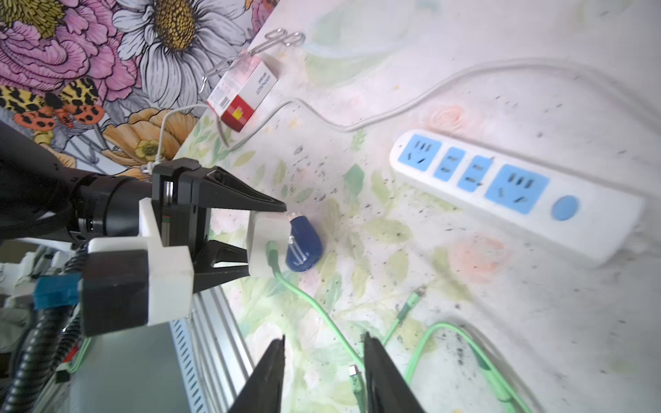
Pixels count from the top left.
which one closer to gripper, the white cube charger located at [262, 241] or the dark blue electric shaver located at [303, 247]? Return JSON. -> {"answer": "white cube charger"}
